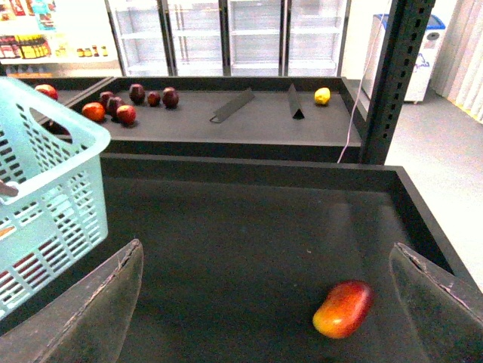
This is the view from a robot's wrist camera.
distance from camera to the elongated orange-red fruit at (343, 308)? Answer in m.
0.46 m
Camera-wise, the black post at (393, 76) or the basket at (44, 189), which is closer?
the basket
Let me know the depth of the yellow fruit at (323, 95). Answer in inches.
51 in
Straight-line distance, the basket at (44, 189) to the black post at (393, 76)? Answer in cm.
68 cm
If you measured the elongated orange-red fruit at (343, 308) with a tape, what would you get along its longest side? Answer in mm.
112 mm
